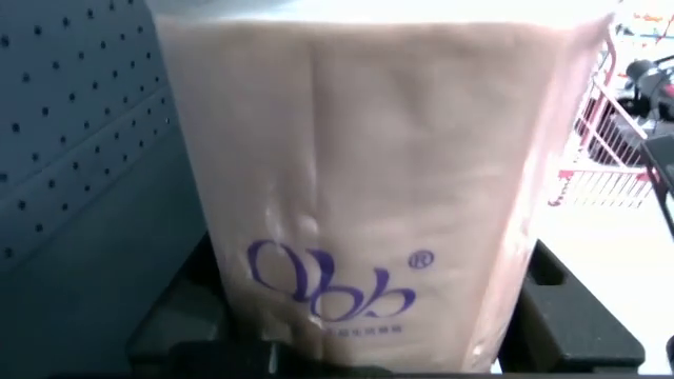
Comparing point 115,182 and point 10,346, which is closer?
point 10,346

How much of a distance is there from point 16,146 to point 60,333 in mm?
141

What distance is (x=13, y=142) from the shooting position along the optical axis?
0.813 feet

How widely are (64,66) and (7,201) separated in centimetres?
11.5

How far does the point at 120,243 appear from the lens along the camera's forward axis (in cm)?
29.5

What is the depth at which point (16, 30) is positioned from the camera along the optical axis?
0.24 m

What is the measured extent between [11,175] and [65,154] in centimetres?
4.3

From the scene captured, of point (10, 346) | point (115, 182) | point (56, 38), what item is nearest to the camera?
point (10, 346)

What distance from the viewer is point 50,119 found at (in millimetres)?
271

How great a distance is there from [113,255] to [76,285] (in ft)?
0.11

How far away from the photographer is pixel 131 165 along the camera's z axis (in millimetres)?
355

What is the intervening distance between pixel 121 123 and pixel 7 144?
10.1cm

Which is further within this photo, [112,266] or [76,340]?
[112,266]

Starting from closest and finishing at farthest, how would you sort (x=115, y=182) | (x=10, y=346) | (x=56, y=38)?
(x=10, y=346)
(x=56, y=38)
(x=115, y=182)

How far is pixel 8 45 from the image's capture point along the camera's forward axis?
23.9 centimetres

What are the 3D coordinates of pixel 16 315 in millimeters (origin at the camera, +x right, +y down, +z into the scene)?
(-231, 89, 242)

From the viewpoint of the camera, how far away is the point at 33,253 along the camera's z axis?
0.28 metres

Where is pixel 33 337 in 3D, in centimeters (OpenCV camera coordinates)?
(-21.0, 10.0, 23.2)

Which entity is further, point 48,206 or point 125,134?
point 125,134

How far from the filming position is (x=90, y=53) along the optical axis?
297 mm

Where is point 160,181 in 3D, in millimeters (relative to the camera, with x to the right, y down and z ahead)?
(-185, -11, 352)

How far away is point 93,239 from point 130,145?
0.10m

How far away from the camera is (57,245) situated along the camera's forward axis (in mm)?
285
